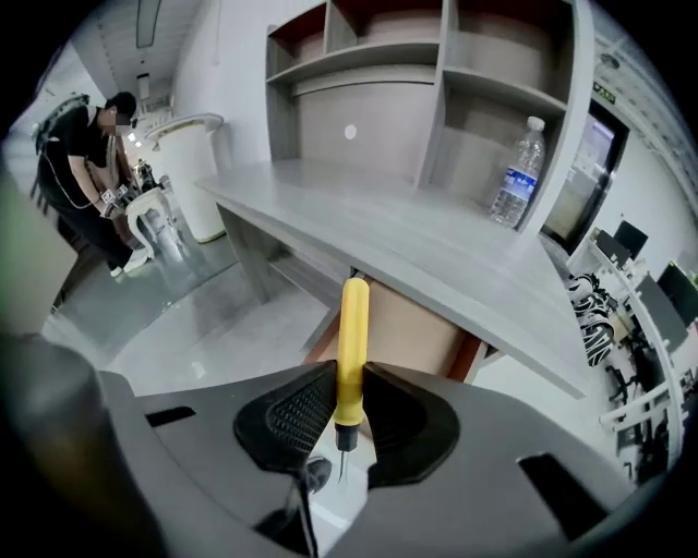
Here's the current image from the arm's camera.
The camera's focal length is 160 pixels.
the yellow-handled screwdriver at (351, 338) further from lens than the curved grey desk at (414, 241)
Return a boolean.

False

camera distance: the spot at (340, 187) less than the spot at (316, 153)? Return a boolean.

True

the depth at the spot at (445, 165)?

35.7 cm.

